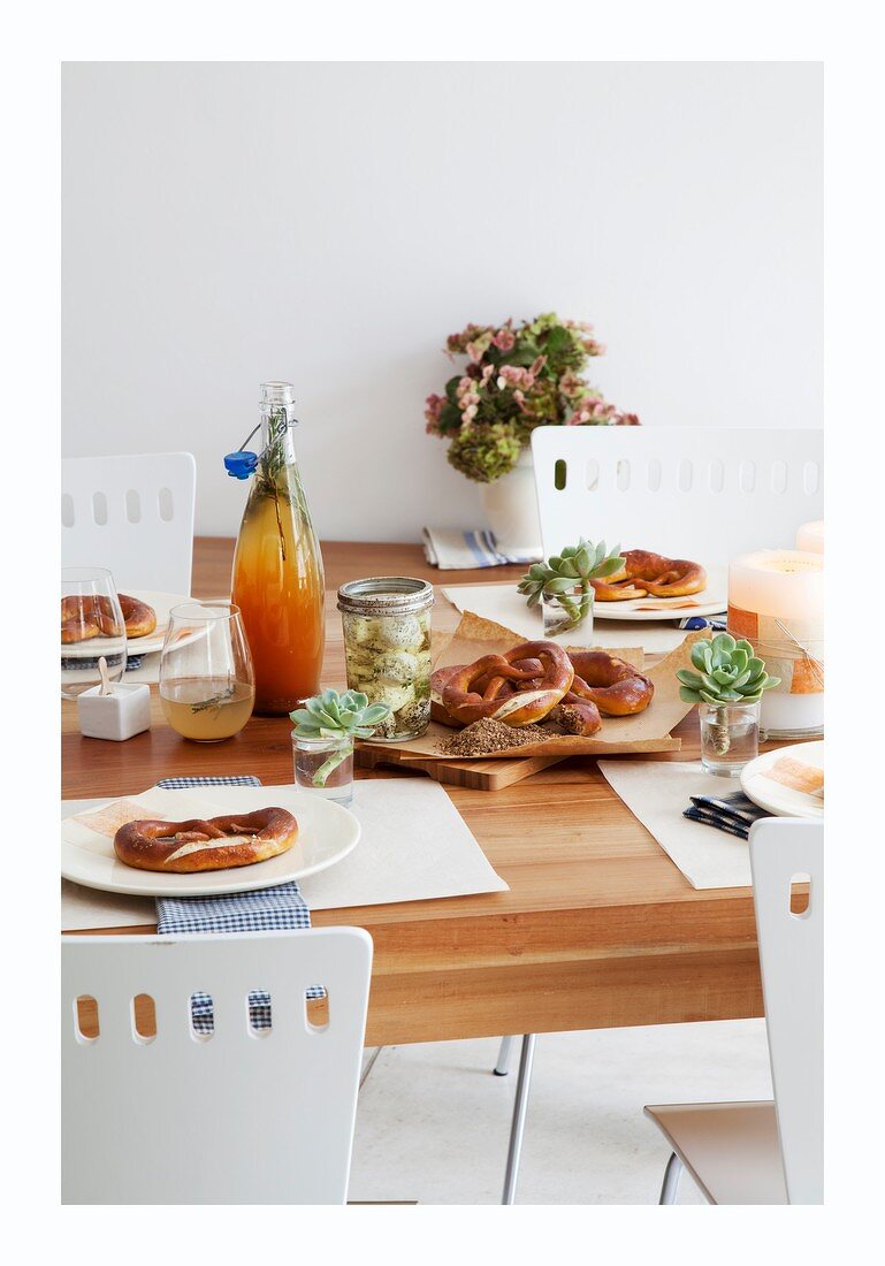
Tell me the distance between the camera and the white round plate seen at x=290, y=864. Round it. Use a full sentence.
Relative to the camera, the white round plate seen at x=290, y=864 sits at a depth of 1.6m.
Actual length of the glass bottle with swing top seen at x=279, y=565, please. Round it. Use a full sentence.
Taking its longest dimension, the glass bottle with swing top seen at x=279, y=565 measures about 0.3m.
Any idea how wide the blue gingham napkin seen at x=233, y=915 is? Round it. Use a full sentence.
The width of the blue gingham napkin seen at x=233, y=915 is 0.1m.
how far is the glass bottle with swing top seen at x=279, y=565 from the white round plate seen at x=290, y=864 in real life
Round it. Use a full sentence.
Between the white round plate seen at x=290, y=864 and the glass bottle with swing top seen at x=279, y=565, the distance is 0.4m.
